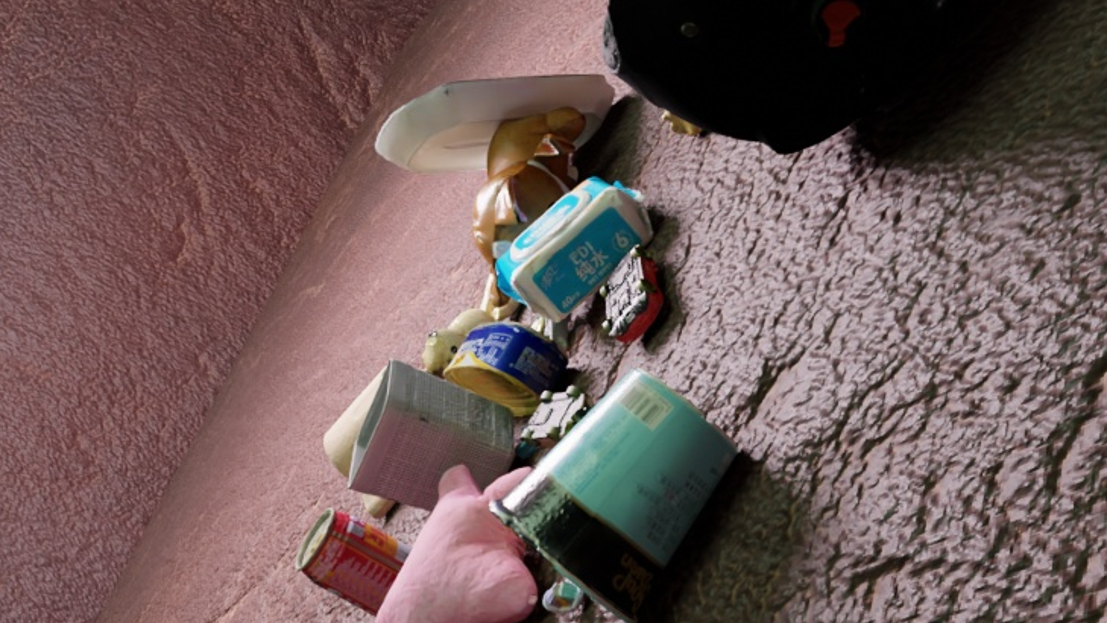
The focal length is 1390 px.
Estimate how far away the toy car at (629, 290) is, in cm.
107.0
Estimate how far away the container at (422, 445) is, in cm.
113.7
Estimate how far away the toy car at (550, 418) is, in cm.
104.3
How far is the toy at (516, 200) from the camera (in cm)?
133.6
